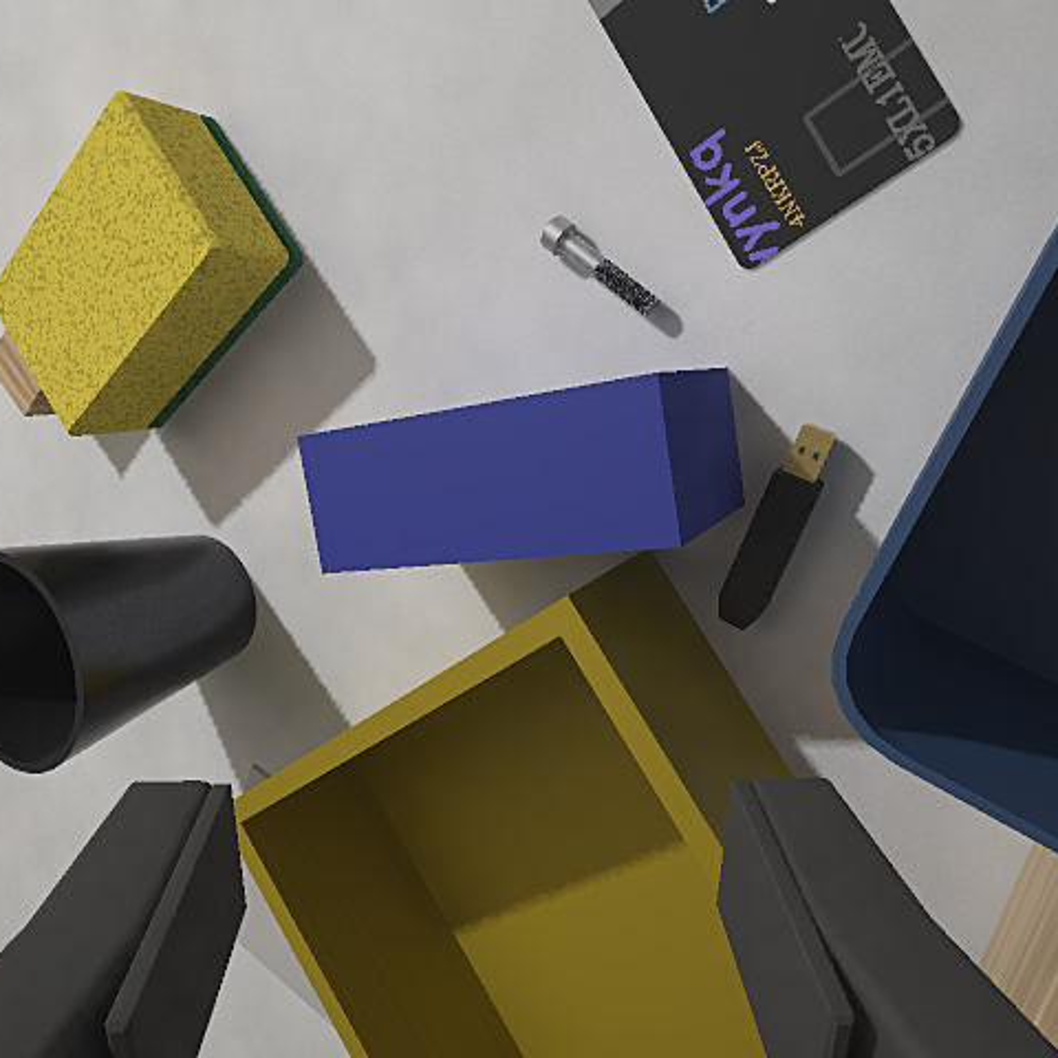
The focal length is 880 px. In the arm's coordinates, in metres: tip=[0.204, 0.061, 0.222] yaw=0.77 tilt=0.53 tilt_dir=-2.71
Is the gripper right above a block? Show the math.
Block: pixel (530, 474)
Going straight down, the gripper lands at: (750, 577)
Error right in the image ~ -0.039 m
Error up in the image ~ 0.028 m
Image right, in the arm's axes = (cos(yaw), sin(yaw)) = (cos(0.77), sin(0.77)) = (0.718, 0.696)
Image up, in the arm's axes = (-sin(yaw), cos(yaw)) = (-0.696, 0.718)
Move = error right * image right + error up * image up = -0.039 * (0.718, 0.696) + 0.028 * (-0.696, 0.718) = (-0.047, -0.007) m
Goal = tip + move = (0.204, 0.061) + (-0.047, -0.007) = (0.157, 0.054) m
Length of the move = sqrt((-0.047)**2 + (-0.007)**2) = 0.048 m
Lined up (within 0.02 m)? 0.048 >= 0.02, so no
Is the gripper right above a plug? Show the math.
Plug: pixel (776, 530)
Going straight down, the gripper lands at: (750, 577)
Error right in the image ~ 0.005 m
Error up in the image ~ 0.013 m
Image right, in the arm's axes = (cos(yaw), sin(yaw)) = (cos(0.77), sin(0.77)) = (0.718, 0.696)
Image up, in the arm's axes = (-sin(yaw), cos(yaw)) = (-0.696, 0.718)
Move = error right * image right + error up * image up = 0.005 * (0.718, 0.696) + 0.013 * (-0.696, 0.718) = (-0.005, 0.013) m
Goal = tip + move = (0.204, 0.061) + (-0.005, 0.013) = (0.199, 0.074) m
Length of the move = sqrt((-0.005)**2 + 0.013**2) = 0.014 m
Lined up (within 0.02 m)? 0.014 < 0.02, so yes
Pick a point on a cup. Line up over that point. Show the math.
Cup: pixel (111, 622)
Going straight down, the gripper lands at: (750, 577)
Error right in the image ~ -0.171 m
Error up in the image ~ -0.022 m
Image right, in the arm's axes = (cos(yaw), sin(yaw)) = (cos(0.77), sin(0.77)) = (0.718, 0.696)
Image up, in the arm's axes = (-sin(yaw), cos(yaw)) = (-0.696, 0.718)
Move = error right * image right + error up * image up = -0.171 * (0.718, 0.696) + (-0.022) * (-0.696, 0.718) = (-0.107, -0.135) m
Goal = tip + move = (0.204, 0.061) + (-0.107, -0.135) = (0.097, -0.074) m
Length of the move = sqrt((-0.107)**2 + (-0.135)**2) = 0.172 m
Lined up to begin with (within 0.02 m)? 0.172 >= 0.02, so no
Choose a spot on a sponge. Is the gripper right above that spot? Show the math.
Sponge: pixel (142, 267)
Going straight down, the gripper lands at: (750, 577)
Error right in the image ~ -0.177 m
Error up in the image ~ 0.079 m
Image right, in the arm's axes = (cos(yaw), sin(yaw)) = (cos(0.77), sin(0.77)) = (0.718, 0.696)
Image up, in the arm's axes = (-sin(yaw), cos(yaw)) = (-0.696, 0.718)
Move = error right * image right + error up * image up = -0.177 * (0.718, 0.696) + 0.079 * (-0.696, 0.718) = (-0.182, -0.066) m
Goal = tip + move = (0.204, 0.061) + (-0.182, -0.066) = (0.022, -0.005) m
Length of the move = sqrt((-0.182)**2 + (-0.066)**2) = 0.194 m
Lined up (within 0.02 m)? 0.194 >= 0.02, so no
